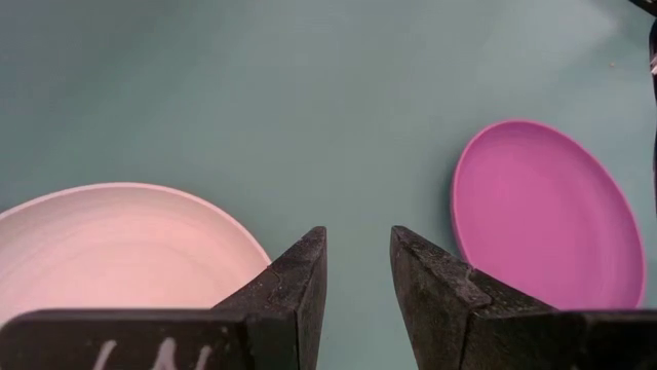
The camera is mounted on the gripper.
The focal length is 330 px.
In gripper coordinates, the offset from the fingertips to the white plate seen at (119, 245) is 13.9 cm left, 4.6 cm down and 8.0 cm forward.
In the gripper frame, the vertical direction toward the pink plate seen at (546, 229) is down.
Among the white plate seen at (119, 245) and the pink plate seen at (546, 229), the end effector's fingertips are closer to the white plate.
